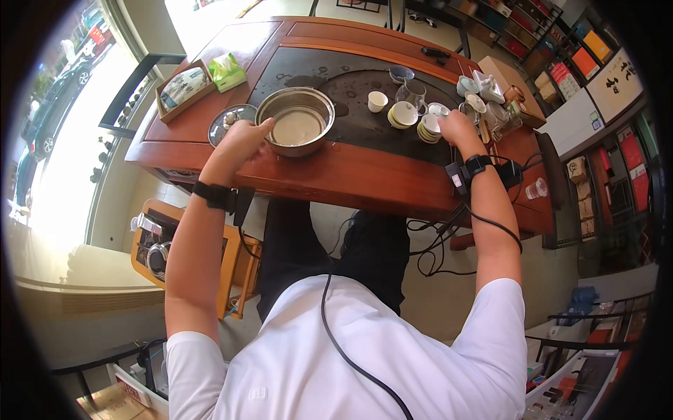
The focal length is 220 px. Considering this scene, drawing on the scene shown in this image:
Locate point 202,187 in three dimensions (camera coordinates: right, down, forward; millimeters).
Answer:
(-204, -33, 280)

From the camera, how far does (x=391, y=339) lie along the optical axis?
25.1 cm

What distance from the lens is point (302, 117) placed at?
46.4 centimetres

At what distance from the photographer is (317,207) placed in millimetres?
1203

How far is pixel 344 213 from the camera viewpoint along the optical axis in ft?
4.156

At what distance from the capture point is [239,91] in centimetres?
53.4

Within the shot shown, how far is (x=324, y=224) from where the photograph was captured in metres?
1.191

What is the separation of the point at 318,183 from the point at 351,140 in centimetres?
13.3

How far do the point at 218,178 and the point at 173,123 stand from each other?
450 millimetres

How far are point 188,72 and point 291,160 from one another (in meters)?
0.530

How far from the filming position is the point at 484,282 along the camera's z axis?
28.1cm

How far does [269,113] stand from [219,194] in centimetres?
24.4

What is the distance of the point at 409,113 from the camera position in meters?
0.502

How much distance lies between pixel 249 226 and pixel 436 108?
38.42 inches

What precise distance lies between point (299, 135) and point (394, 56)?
54.6 cm

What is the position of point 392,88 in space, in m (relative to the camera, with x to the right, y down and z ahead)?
(0.182, -0.396, 0.607)

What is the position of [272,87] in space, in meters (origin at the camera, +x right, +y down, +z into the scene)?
(-0.189, -0.361, 0.547)

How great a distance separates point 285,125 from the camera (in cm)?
45.7
